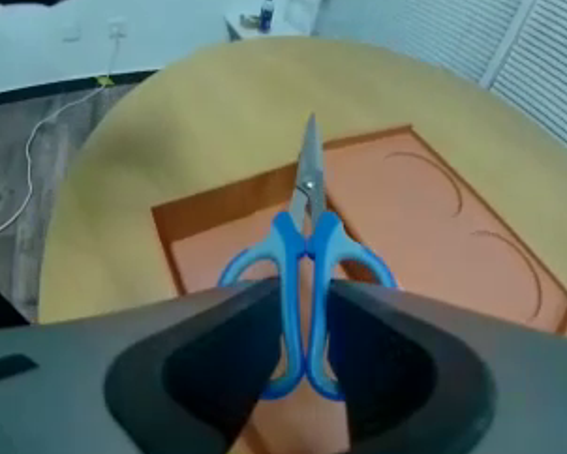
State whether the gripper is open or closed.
Closed on the scissors
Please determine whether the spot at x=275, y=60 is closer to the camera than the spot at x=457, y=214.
No
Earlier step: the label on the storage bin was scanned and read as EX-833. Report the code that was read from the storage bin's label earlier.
The storage bin's label was read as EX-833.
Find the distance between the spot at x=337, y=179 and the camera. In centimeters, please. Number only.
23.1
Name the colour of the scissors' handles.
The scissors' handles are blue.
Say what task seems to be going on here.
Moving scissors with a gripper
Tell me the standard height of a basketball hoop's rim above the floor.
A standard basketball rim is 10 feet (about 3.05 metres) above the floor.
